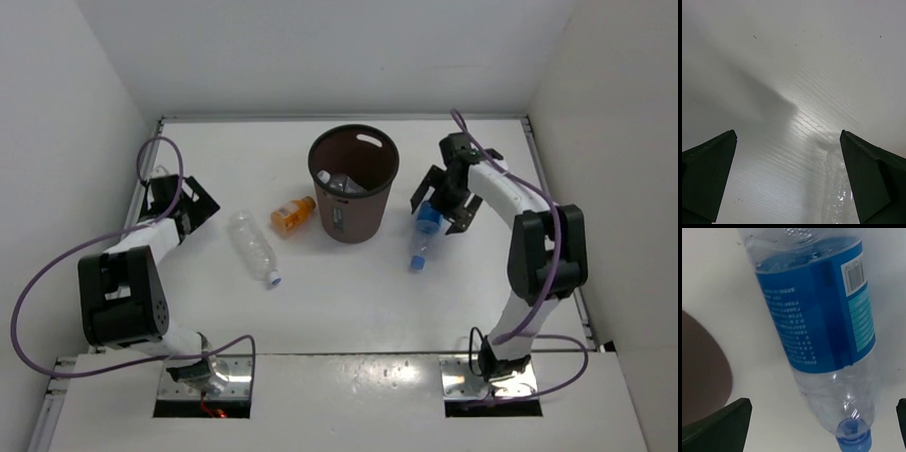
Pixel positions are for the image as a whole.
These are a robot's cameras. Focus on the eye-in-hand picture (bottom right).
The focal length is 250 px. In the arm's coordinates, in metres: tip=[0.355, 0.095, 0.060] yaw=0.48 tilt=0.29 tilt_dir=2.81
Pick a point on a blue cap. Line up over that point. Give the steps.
Blue cap: pixel (854, 442)
Where the gripper would land: (842, 338)
Gap right in the image ~ 0.020 m
Gap up in the image ~ -0.075 m
Image right, in the arm's axes = (cos(yaw), sin(yaw)) = (cos(0.48), sin(0.48)) = (0.887, 0.462)
Image up, in the arm's axes = (-sin(yaw), cos(yaw)) = (-0.462, 0.887)
Move = gap right * image right + gap up * image up = 0.020 * (0.887, 0.462) + (-0.075) * (-0.462, 0.887) = (0.052, -0.057) m
Goal = tip + move = (0.355, 0.095) + (0.052, -0.057) = (0.407, 0.038) m
Length of the move = sqrt(0.052**2 + (-0.057)**2) = 0.077 m
Lined up before the move (within 0.02 m)? 0.077 >= 0.02, so no
